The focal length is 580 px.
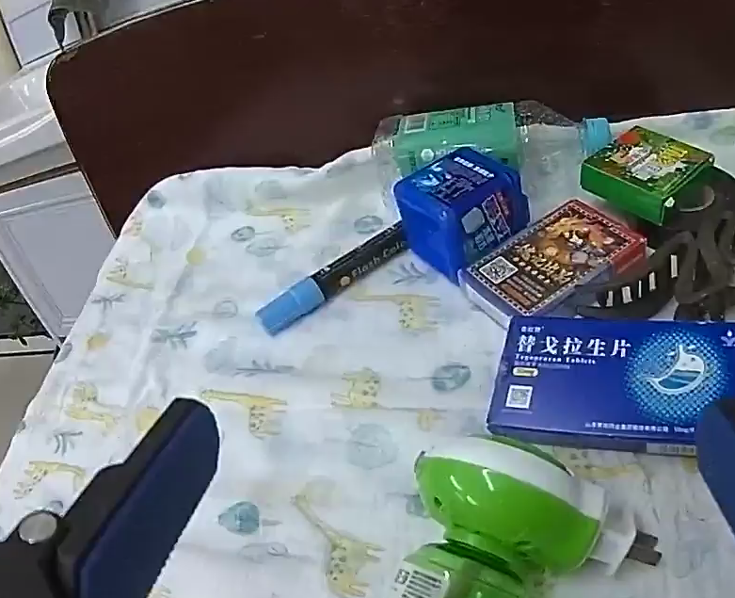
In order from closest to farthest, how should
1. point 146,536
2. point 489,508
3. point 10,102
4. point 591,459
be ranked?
point 146,536 < point 489,508 < point 591,459 < point 10,102

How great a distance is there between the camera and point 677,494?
0.631 ft

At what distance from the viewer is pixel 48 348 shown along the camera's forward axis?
144.0cm

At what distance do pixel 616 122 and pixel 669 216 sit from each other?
0.116 meters

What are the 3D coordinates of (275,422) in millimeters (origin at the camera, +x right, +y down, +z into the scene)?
(-47, 61, 282)

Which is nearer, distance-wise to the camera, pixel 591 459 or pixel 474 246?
pixel 591 459

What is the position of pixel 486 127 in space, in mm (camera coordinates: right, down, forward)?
(70, -102, 330)

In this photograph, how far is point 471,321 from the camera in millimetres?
295

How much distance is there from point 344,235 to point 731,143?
28.0cm

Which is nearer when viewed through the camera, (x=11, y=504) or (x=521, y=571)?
(x=521, y=571)

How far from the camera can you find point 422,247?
0.327 metres

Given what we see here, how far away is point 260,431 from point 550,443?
0.456 feet

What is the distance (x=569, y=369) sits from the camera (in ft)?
0.743

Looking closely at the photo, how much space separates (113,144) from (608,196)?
37.7 centimetres

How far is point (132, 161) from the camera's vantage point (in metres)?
0.439

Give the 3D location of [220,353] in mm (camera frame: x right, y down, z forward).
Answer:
(-86, 32, 329)

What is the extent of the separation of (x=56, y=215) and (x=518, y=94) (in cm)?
68.4

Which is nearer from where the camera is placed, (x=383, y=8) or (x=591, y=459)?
(x=591, y=459)

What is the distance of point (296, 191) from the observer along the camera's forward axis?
40.7cm

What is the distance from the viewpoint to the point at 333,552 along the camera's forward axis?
22.3cm

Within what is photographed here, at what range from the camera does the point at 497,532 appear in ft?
0.551

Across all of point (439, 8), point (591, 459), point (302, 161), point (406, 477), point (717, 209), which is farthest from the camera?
point (302, 161)

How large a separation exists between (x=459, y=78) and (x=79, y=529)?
0.353 meters
